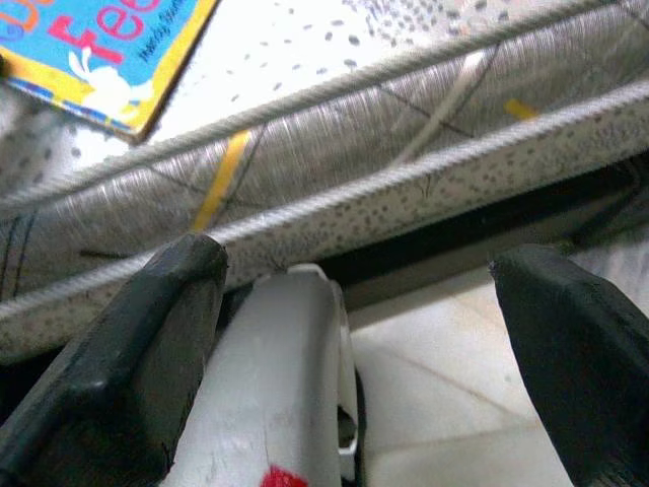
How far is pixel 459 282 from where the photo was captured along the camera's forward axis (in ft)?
2.03

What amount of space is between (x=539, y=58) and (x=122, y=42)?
0.822 feet

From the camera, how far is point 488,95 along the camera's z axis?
0.24 meters

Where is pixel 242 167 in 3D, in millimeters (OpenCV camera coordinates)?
(-47, -42, 238)

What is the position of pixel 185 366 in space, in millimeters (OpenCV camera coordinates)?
(-25, 23, 76)

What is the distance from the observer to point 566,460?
2.96 inches

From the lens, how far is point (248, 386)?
0.16 metres

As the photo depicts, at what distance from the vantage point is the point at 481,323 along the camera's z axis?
1.972 feet

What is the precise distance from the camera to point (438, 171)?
0.925 feet

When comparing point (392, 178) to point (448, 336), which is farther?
point (448, 336)

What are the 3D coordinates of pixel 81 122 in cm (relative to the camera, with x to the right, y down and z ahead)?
(-14.3, -7.0, 24.3)

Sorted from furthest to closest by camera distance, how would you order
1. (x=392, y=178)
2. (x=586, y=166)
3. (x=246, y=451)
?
(x=586, y=166) > (x=392, y=178) > (x=246, y=451)

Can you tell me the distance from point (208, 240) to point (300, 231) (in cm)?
20.5

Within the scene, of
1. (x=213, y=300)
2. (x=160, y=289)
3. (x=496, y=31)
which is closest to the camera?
(x=160, y=289)

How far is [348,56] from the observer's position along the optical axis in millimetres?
236

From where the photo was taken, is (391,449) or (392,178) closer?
(392,178)

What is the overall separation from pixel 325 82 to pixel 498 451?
1.705 feet

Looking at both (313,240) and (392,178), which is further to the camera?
(313,240)

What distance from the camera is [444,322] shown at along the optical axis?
60.6cm

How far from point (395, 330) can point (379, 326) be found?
0.02 metres

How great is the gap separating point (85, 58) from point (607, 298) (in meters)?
0.29

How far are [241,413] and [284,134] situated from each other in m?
0.15

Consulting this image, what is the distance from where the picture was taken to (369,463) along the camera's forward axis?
0.55 m
